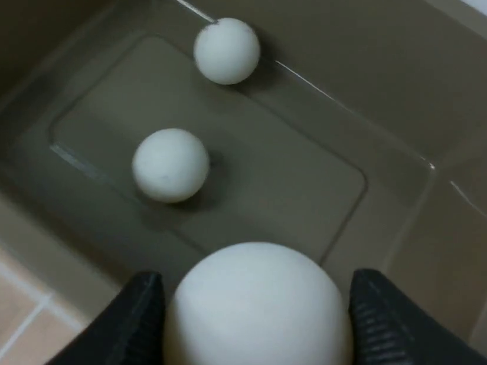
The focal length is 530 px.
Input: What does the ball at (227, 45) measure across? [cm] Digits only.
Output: 4.1
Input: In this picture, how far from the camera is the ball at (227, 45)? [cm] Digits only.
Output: 31.8
